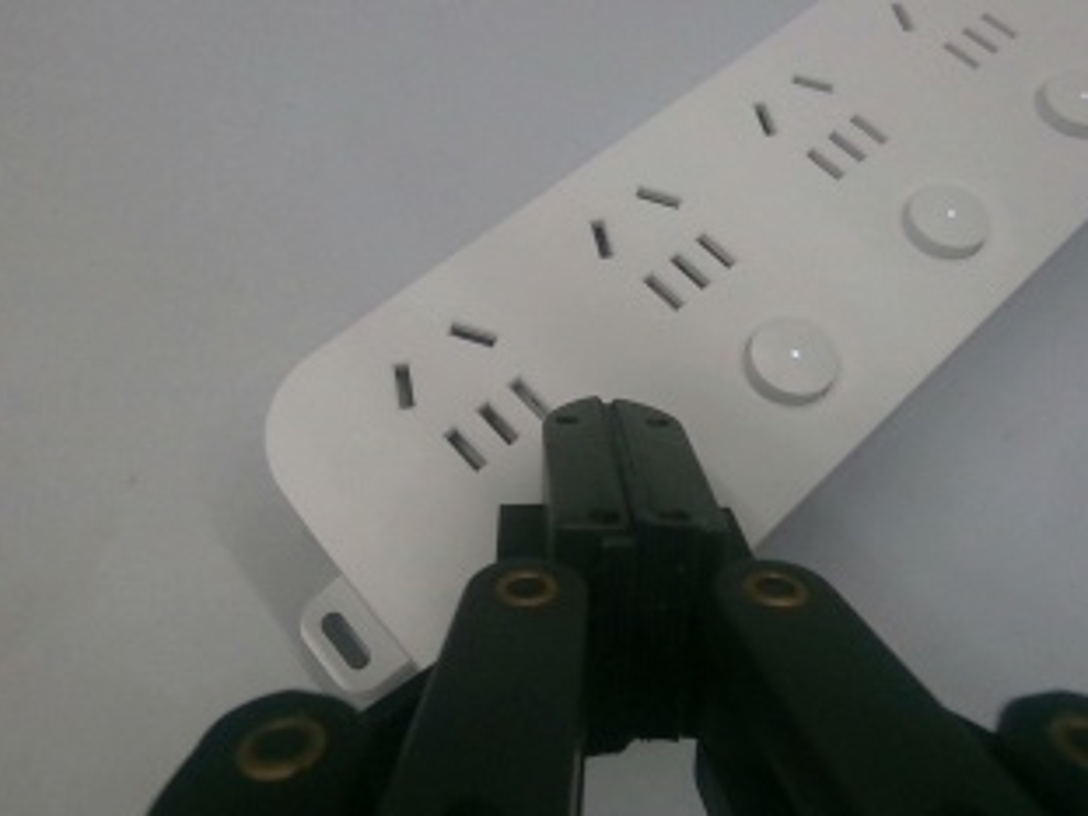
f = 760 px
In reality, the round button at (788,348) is 1.4 cm wide.
